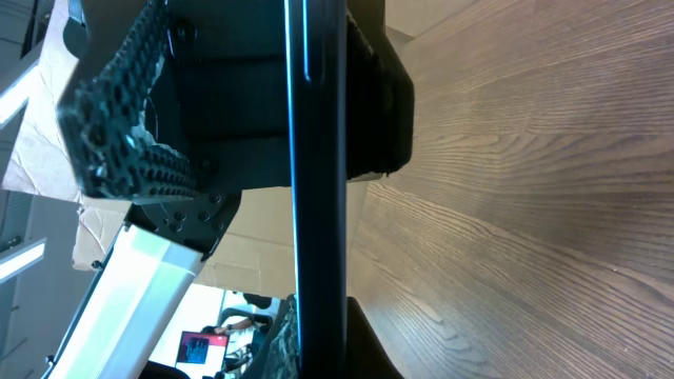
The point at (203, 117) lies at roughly 4.7 inches from the camera.
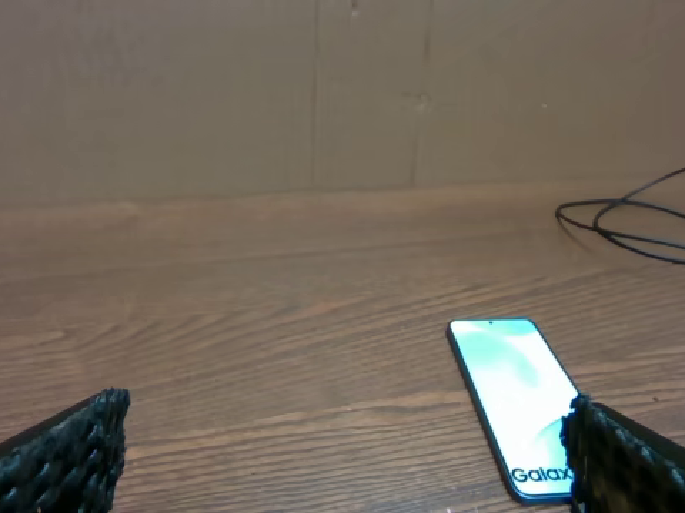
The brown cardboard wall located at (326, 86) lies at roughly 22.8 inches from the camera.
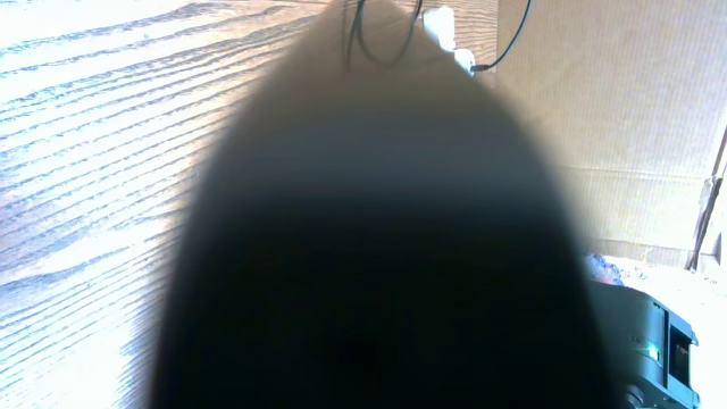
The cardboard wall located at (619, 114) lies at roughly 30.0 inches from the camera.
